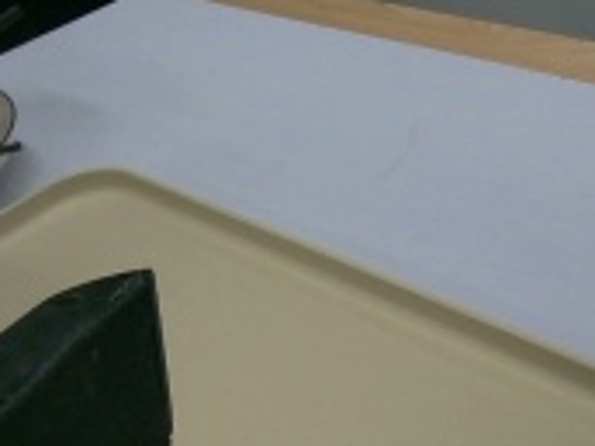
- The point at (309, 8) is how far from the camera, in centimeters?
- 65 centimeters
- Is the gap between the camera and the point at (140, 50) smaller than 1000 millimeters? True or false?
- true
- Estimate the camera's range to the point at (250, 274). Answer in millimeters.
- 352 millimeters
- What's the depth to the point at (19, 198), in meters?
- 0.42 meters
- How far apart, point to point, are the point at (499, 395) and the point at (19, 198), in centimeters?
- 27 centimeters
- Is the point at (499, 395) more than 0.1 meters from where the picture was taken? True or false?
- true
